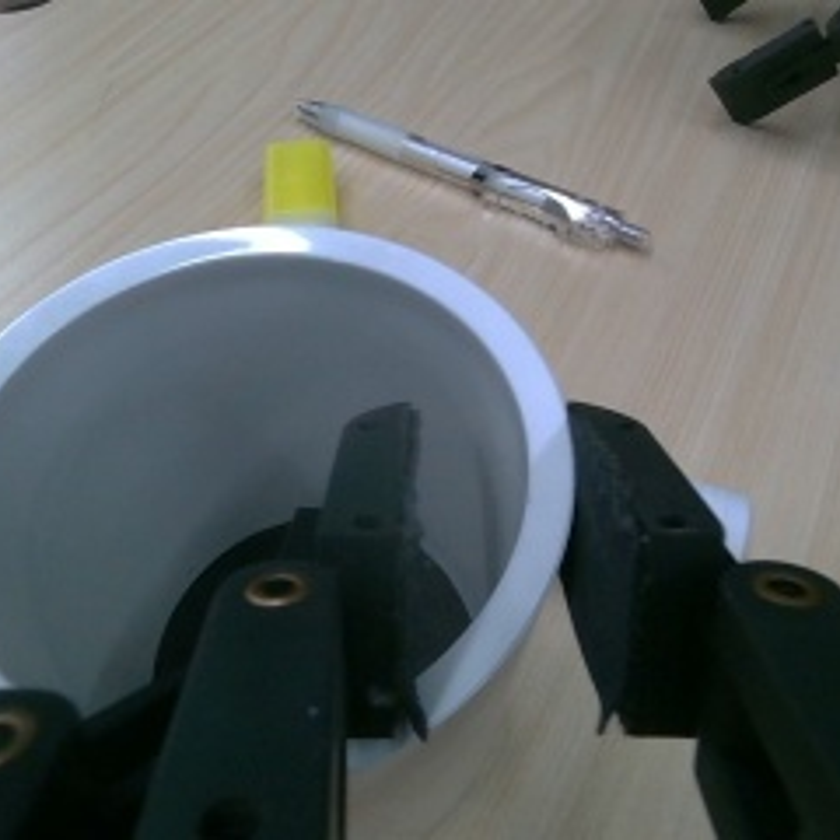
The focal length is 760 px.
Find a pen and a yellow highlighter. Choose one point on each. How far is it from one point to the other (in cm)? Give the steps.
Pen: at (589, 222), depth ≈ 26.1 cm
Yellow highlighter: at (299, 197), depth ≈ 25.4 cm
Difference across the image ≈ 9.9 cm
Depth difference = 26.1 - 25.4 = 0.7 cm
Total distance = sqrt(difference across the image^2 + depth difference^2) = sqrt(9.9^2 + 0.7^2) = 9.9 cm
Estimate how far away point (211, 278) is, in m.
0.115
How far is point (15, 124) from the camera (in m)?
0.309
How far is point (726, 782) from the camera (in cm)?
7.0
